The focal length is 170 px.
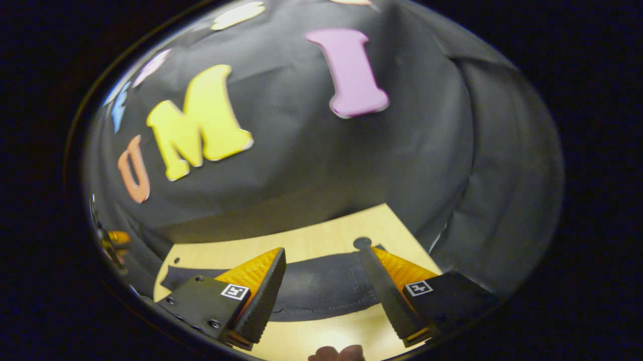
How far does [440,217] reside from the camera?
58.6cm

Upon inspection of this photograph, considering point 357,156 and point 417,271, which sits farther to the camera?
point 357,156

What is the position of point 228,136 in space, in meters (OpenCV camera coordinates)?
(-0.237, -0.137, 0.339)

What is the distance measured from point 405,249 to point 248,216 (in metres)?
0.489

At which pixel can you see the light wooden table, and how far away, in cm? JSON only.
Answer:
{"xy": [321, 233], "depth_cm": 51.7}

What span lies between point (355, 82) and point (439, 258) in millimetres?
1122

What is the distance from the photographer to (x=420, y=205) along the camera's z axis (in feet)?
1.749

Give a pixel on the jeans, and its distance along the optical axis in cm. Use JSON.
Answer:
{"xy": [327, 291], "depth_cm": 30.1}

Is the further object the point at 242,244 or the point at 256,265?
the point at 242,244

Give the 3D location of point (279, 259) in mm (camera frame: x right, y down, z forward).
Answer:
(-36, 72, 118)

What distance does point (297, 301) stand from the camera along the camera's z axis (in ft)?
0.924

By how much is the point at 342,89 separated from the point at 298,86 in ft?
0.337

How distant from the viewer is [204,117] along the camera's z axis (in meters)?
0.306

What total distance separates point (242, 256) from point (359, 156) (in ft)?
1.794

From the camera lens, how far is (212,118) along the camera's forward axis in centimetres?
31.1

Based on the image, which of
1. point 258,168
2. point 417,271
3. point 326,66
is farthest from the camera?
point 258,168

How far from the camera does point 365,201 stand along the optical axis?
0.522 meters

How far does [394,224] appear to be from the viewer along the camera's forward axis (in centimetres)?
46.1

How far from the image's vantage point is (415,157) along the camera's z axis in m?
0.434
